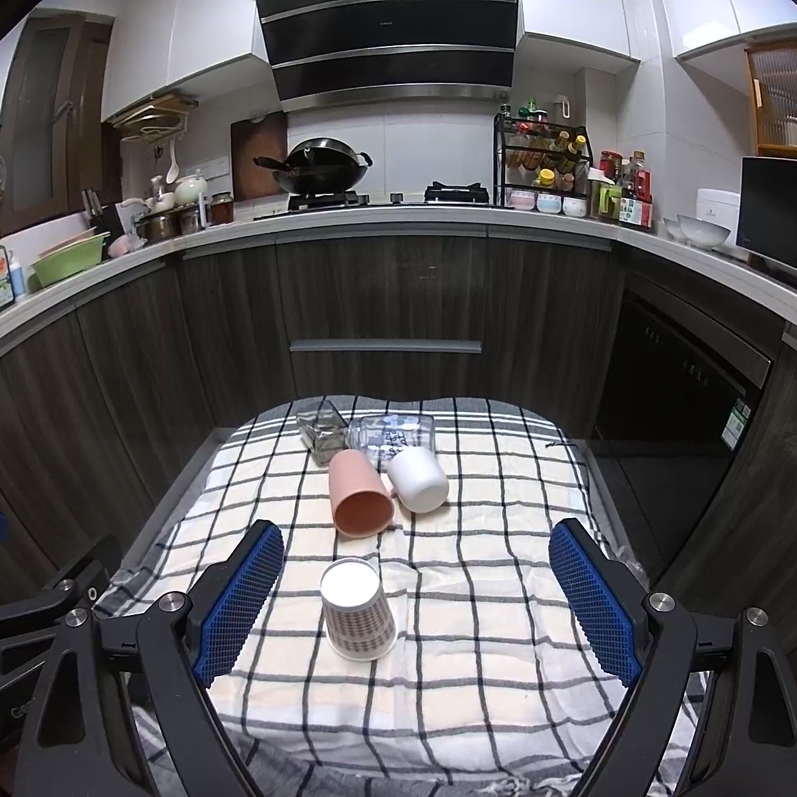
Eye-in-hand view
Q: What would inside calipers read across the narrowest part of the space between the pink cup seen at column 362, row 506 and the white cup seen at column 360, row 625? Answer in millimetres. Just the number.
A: 106
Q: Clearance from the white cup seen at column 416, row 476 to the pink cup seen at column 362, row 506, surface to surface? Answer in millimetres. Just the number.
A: 16
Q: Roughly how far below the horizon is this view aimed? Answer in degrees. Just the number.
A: 30
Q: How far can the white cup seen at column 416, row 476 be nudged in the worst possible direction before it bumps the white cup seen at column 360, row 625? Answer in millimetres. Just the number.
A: 148
